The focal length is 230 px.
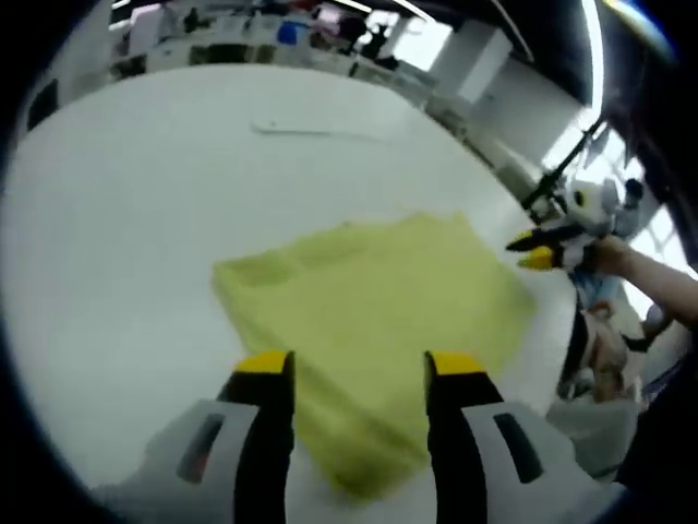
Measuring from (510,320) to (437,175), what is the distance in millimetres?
312

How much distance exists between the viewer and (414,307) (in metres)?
0.21

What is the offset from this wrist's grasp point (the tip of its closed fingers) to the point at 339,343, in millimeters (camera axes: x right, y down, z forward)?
(-11, 14, 38)

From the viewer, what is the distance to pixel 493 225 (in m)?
0.41

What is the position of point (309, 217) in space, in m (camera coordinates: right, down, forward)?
(-0.050, -0.039, 0.232)

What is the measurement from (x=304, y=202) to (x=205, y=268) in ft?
0.41

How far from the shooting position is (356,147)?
367 mm

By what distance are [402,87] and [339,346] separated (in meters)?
2.30

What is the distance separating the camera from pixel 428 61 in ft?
11.16

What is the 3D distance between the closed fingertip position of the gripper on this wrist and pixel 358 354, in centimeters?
4.5

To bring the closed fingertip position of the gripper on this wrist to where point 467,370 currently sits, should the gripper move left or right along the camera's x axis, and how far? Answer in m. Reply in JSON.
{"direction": "right", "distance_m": 0.048}

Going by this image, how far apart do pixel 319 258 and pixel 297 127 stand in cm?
27.0

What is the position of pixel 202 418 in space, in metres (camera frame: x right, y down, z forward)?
(-0.044, 0.047, 0.042)

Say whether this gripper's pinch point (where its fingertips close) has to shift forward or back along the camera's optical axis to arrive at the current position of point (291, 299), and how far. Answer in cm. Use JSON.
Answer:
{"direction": "forward", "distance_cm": 4.3}

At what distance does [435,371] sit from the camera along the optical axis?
8.4 centimetres

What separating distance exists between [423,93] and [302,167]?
2309mm

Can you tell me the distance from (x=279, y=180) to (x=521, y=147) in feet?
16.21

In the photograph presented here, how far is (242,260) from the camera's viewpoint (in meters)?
0.17

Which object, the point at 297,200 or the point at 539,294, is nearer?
the point at 297,200

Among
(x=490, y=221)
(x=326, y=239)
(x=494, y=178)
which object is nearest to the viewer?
(x=326, y=239)

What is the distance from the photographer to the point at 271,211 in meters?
0.22

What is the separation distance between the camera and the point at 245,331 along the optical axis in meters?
0.14

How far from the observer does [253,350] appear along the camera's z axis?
13.6 centimetres

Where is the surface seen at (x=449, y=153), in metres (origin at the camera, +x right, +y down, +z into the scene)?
(0.265, -0.292, 0.583)

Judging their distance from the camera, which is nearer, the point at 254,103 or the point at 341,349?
the point at 341,349

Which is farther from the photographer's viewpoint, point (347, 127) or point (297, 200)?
point (347, 127)

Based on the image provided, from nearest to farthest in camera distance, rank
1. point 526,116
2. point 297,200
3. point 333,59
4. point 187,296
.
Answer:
1. point 187,296
2. point 297,200
3. point 333,59
4. point 526,116
